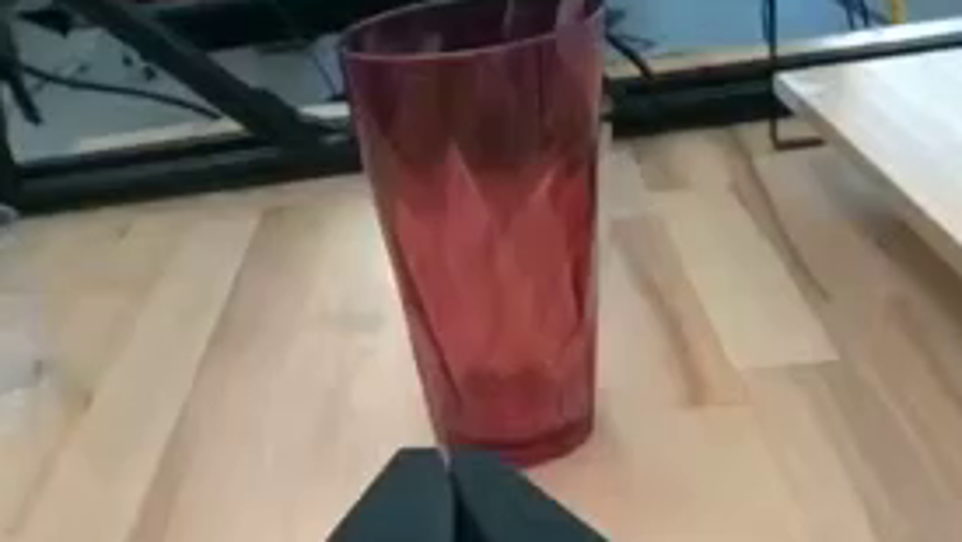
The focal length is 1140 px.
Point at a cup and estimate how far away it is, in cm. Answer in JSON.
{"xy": [474, 68], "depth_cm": 34.6}
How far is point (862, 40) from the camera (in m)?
0.804
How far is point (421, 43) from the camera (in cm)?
41.0
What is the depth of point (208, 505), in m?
0.432
